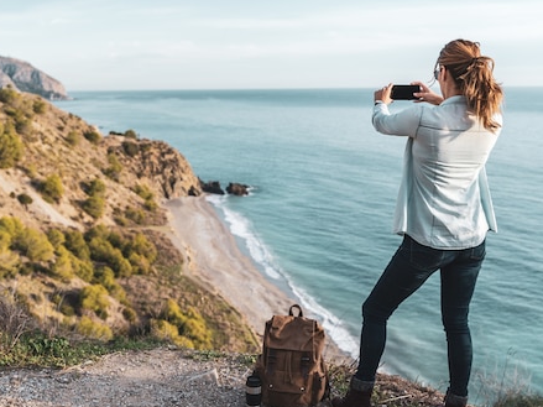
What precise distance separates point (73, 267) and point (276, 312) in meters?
8.26

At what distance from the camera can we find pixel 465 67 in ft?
11.3

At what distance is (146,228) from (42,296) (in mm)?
13000

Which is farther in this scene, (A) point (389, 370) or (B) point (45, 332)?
(A) point (389, 370)

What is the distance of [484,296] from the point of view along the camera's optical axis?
84.0ft

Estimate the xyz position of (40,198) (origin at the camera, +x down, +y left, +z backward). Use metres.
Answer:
(-0.22, 10.44, -25.03)

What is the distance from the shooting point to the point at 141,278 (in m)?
22.0

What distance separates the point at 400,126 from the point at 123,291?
18.0 meters

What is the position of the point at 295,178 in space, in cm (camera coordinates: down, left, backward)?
(-240, -229, -5424)

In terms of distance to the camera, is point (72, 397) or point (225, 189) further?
point (225, 189)

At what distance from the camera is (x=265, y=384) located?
4.60 metres

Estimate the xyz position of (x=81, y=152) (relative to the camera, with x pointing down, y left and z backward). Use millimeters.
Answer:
(-3190, 12021, -35076)

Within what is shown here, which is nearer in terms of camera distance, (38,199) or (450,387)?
(450,387)

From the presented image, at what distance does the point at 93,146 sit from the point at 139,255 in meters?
17.9

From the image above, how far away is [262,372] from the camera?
15.1ft

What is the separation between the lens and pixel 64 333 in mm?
6636

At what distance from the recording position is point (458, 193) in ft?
12.0

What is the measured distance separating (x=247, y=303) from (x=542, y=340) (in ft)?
39.0

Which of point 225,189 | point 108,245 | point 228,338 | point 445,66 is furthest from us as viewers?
point 225,189

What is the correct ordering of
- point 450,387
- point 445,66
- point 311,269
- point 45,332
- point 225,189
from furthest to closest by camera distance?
point 225,189
point 311,269
point 45,332
point 450,387
point 445,66

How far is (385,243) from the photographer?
32.9 meters

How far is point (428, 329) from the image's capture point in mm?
22077

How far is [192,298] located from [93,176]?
14.1 metres
